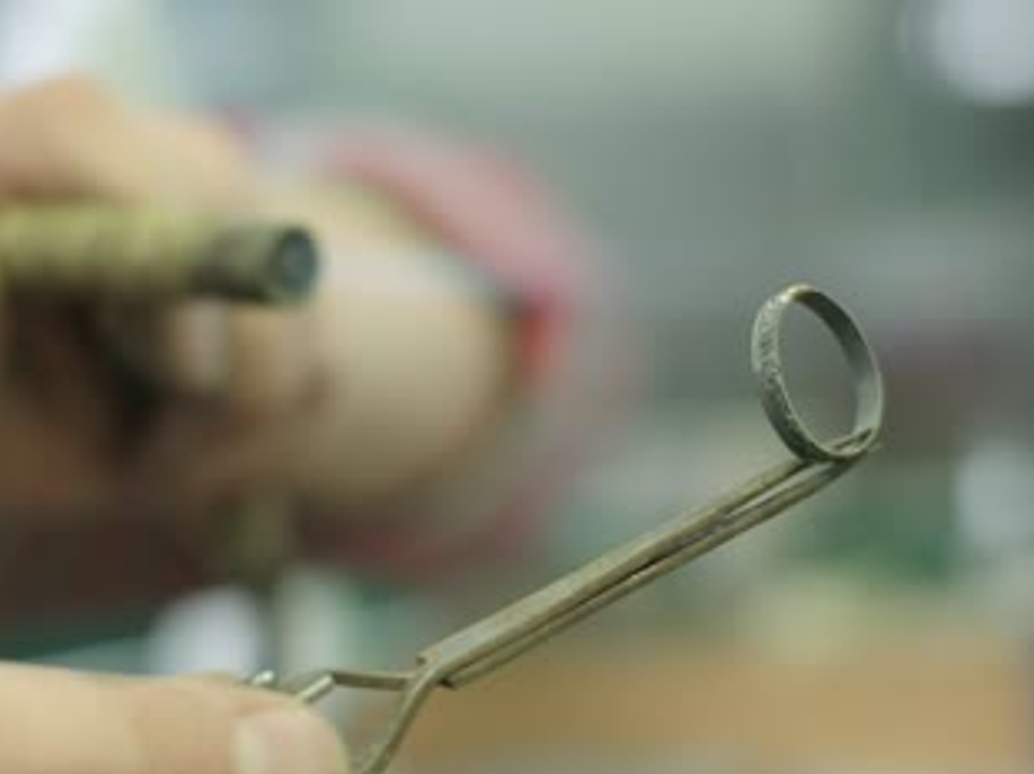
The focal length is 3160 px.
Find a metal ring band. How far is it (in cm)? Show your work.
Pixel: (779, 393)
Endpoints: (782, 293), (849, 460)
Size in pixels = sqrt((849 - 782)**2 + (460 - 293)**2) = 180 px
True size ~ 2.1 cm
Depth = focal length * true size / size in pixels = 3160 * 2.1 / 180 = 36.9 cm
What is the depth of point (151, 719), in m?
0.387
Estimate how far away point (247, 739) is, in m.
0.386
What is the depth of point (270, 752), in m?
0.384
